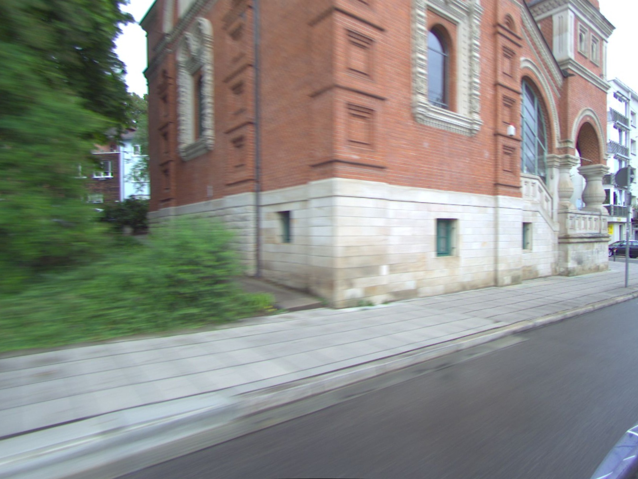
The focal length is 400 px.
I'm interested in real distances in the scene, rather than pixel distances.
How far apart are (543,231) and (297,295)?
34.0ft

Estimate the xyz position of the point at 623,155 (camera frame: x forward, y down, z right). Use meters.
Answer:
(36.18, -7.45, 28.00)

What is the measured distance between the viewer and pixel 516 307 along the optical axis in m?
8.32

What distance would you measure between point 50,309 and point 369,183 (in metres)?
5.89

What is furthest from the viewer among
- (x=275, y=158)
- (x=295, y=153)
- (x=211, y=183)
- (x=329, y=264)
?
(x=211, y=183)

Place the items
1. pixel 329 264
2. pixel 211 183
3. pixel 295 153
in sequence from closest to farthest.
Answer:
pixel 329 264 → pixel 295 153 → pixel 211 183

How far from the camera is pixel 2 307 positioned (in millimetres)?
5059

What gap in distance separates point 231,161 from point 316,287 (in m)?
4.92

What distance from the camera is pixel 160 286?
6045mm

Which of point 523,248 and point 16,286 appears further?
point 523,248

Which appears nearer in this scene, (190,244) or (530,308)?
(190,244)

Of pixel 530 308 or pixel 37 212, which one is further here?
pixel 530 308

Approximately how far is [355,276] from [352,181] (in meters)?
1.88

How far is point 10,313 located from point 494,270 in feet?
37.0

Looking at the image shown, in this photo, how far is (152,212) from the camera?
18.4 m

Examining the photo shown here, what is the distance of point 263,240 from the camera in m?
10.4

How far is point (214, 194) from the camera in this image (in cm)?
1255

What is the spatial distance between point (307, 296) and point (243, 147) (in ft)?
15.7

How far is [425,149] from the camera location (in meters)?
9.74

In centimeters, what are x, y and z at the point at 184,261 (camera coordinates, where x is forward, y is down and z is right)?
(621, 32, -210)

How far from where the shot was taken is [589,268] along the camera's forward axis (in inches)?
629

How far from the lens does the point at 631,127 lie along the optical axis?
123 feet

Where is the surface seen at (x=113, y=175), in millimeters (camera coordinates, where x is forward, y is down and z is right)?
(44186, -6910, -22849)
